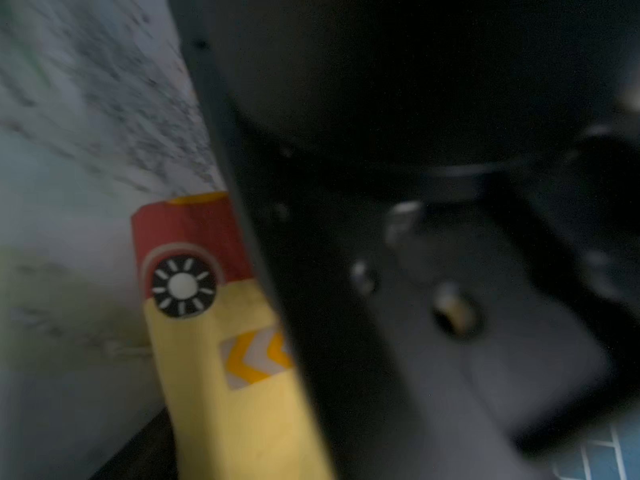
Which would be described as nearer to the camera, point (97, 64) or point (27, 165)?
point (27, 165)

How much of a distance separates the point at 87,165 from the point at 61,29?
4.0 cm

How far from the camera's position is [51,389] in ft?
0.214

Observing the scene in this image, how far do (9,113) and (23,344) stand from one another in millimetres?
56

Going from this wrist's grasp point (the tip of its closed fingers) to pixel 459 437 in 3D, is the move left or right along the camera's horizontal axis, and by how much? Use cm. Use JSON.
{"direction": "right", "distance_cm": 2.4}

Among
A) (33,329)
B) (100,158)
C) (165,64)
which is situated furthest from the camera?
(165,64)

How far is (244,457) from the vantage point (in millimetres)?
75

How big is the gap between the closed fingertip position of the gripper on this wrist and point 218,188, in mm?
96

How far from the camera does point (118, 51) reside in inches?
3.79

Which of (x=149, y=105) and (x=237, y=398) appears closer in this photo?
(x=237, y=398)

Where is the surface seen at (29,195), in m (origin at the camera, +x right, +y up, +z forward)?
(-0.077, 0.011, 0.068)

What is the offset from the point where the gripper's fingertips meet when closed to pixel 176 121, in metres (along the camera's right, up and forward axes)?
(-0.058, 0.100, 0.020)

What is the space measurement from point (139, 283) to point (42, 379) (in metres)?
0.030

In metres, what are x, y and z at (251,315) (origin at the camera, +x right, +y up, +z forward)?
(-0.021, -0.022, 0.083)

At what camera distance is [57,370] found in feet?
0.219

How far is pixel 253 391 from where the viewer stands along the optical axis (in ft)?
0.259

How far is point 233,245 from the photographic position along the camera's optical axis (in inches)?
3.38

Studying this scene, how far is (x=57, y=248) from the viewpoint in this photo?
0.234ft

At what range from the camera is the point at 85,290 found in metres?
0.075

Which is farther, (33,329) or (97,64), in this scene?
(97,64)

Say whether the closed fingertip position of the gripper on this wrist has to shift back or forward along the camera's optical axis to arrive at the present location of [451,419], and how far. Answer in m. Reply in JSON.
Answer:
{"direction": "back", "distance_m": 0.055}

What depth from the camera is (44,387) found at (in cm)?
6.4

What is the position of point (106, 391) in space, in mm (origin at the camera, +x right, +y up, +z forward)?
(-63, -42, 76)

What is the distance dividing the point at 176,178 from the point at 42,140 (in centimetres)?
4.1

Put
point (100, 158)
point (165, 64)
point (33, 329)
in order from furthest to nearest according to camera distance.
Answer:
point (165, 64)
point (100, 158)
point (33, 329)

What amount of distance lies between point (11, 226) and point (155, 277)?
35 mm
